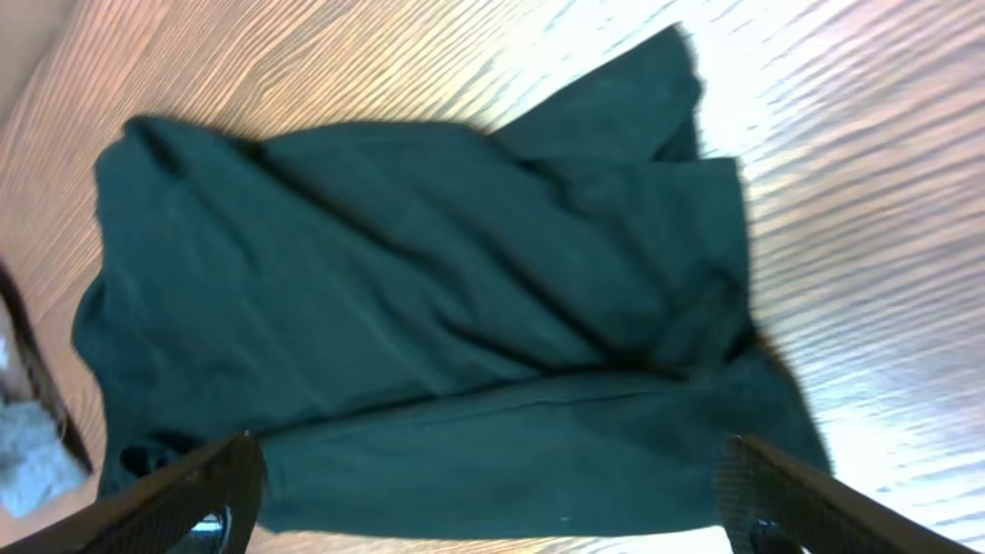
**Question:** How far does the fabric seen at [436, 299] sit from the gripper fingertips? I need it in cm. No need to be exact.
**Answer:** 22

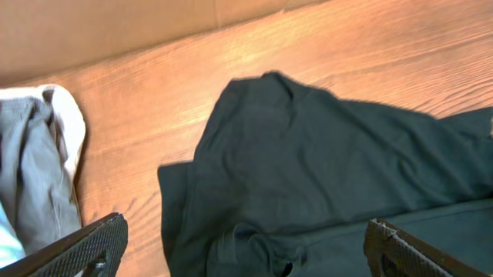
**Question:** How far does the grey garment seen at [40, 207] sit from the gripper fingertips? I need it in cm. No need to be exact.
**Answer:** 34

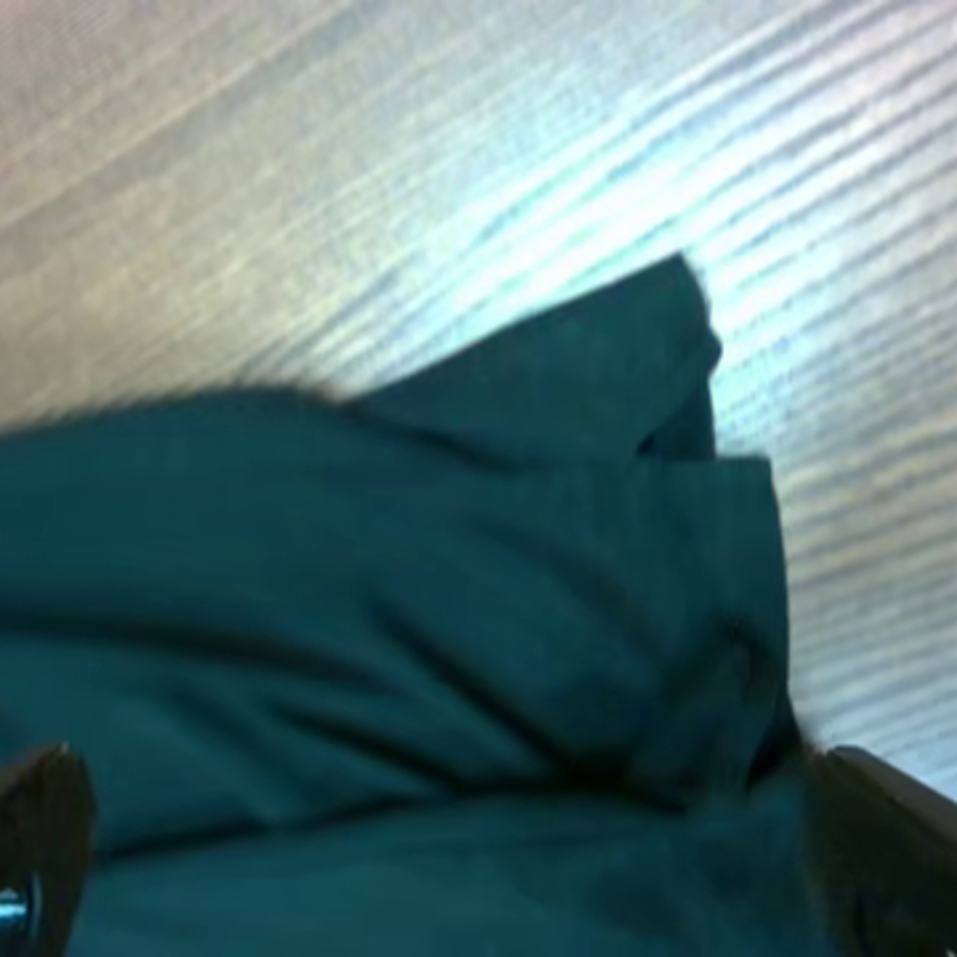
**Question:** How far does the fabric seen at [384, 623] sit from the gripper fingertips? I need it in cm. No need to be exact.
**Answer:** 21

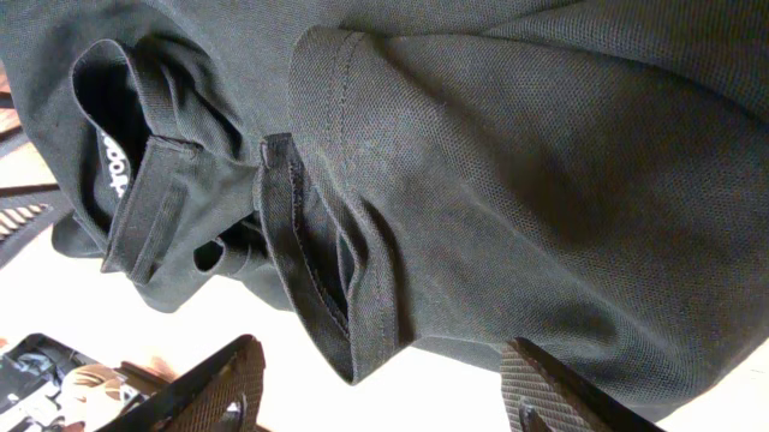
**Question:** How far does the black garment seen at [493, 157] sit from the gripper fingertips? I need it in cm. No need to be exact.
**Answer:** 6

